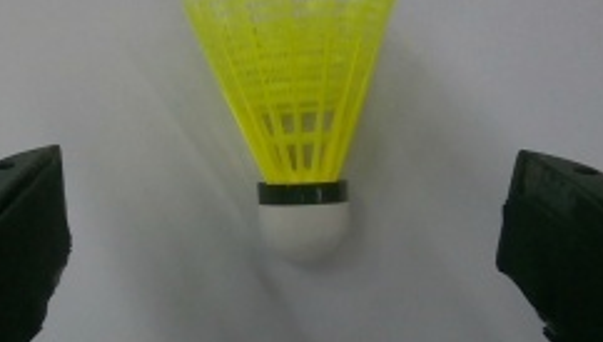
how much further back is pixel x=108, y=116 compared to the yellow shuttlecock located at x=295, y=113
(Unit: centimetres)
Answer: 2.8
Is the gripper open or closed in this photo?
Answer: The gripper is open, with its two fingers wide apart.
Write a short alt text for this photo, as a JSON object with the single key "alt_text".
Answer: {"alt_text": "A yellow shuttlecock with a white base on a pale surface, seen between two dark gripper fingers."}
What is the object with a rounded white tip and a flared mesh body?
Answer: It is a badminton shuttlecock.
